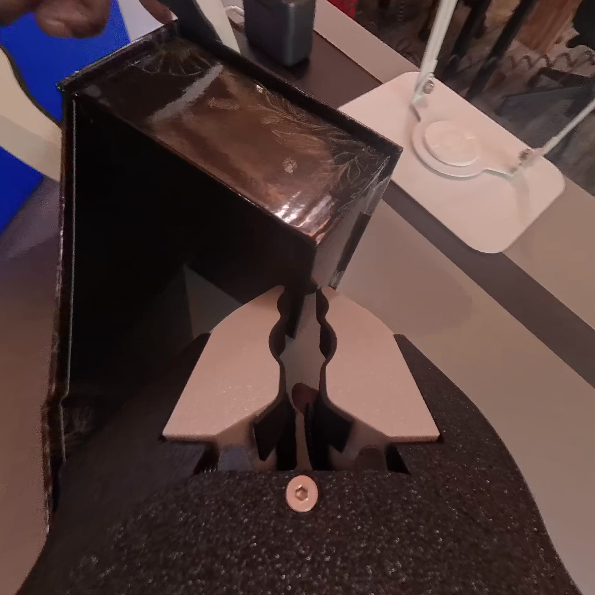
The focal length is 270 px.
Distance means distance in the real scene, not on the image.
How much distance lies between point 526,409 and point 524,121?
1920 millimetres

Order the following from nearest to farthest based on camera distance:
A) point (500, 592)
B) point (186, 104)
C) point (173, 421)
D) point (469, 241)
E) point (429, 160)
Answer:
point (500, 592) → point (173, 421) → point (186, 104) → point (469, 241) → point (429, 160)

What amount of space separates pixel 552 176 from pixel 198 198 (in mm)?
374

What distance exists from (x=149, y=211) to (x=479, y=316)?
251mm

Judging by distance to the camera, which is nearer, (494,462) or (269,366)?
(494,462)

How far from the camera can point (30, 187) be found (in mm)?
235

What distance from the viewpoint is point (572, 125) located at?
0.725ft

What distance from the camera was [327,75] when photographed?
1.086 feet

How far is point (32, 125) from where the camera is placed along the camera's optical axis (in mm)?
95

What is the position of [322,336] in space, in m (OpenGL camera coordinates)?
(0.010, -0.016, -0.105)

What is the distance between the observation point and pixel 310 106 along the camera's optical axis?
111 millimetres

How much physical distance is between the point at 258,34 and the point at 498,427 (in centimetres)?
45.8

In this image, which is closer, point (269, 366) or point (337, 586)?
point (337, 586)

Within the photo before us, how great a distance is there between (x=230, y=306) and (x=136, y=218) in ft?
0.292

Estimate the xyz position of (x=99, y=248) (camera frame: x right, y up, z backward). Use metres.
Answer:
(-0.084, 0.020, -0.119)

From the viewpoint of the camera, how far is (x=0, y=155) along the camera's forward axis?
8.15 inches

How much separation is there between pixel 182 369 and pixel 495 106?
6.774 feet

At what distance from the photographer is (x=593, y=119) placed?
1.485 m

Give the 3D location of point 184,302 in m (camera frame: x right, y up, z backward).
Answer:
(-0.086, -0.005, -0.211)

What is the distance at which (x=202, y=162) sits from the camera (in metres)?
0.096

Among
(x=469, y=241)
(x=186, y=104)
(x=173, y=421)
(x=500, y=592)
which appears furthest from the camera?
(x=469, y=241)

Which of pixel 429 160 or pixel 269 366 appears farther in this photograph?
pixel 429 160

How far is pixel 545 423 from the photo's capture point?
0.630 feet
